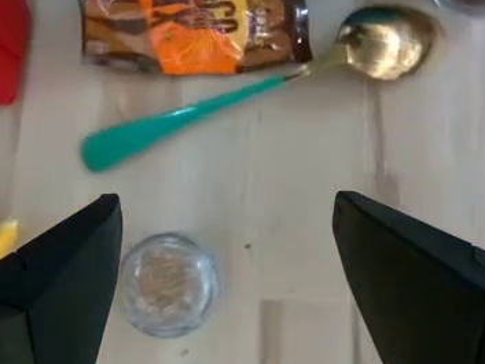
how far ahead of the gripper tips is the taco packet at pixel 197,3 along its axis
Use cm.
About 14 cm.
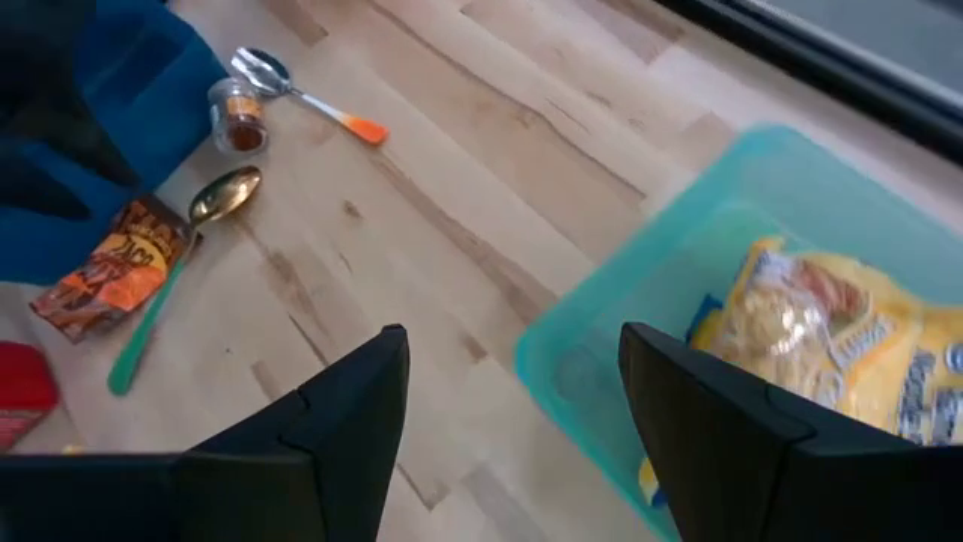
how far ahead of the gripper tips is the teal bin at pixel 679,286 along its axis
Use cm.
About 17 cm.
